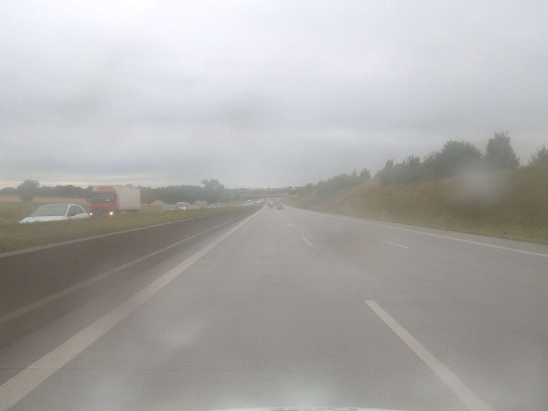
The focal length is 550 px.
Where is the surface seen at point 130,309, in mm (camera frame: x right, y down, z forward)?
(-2083, 1438, 8079)

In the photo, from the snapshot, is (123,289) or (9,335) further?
(123,289)

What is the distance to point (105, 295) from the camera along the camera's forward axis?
29.5 feet

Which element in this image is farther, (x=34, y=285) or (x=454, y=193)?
(x=454, y=193)

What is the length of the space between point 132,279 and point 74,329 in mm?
4169

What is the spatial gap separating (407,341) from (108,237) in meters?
5.90

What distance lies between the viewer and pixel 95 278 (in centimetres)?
900

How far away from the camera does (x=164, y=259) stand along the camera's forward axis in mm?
14444

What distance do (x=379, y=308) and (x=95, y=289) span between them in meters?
4.39

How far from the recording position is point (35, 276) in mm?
6756

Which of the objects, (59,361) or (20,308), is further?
(20,308)

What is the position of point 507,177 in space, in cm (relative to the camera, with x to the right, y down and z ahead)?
(2162, -247, 5069)

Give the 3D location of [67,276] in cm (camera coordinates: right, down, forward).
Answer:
(-288, 95, 780)

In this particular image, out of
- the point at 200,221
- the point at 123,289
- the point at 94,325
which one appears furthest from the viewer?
the point at 200,221

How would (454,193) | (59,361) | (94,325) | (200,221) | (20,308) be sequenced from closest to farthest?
(59,361)
(20,308)
(94,325)
(200,221)
(454,193)

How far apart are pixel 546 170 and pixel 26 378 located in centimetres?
4899

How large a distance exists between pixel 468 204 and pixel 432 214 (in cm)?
511

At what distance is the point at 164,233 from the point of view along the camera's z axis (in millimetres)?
15037

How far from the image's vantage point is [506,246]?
2138 centimetres

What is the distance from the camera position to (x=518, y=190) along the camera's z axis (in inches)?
1718

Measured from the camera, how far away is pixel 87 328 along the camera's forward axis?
261 inches

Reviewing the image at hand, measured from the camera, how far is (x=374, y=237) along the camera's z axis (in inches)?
1017

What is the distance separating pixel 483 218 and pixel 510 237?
14.5 meters
